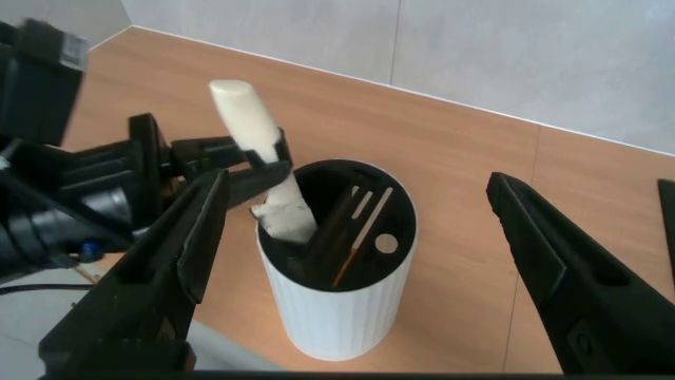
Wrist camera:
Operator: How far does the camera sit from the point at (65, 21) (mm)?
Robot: Looks like 809 mm.
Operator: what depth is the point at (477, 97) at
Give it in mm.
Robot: The depth is 695 mm.
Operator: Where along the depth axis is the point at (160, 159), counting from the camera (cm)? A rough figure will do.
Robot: Its depth is about 26 cm.
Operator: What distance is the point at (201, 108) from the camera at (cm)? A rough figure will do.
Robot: The camera is 81 cm from the point at (201, 108).
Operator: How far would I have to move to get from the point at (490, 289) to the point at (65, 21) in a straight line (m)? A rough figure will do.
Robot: Estimated: 1.06 m.
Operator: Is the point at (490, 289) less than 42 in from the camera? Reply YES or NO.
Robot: YES
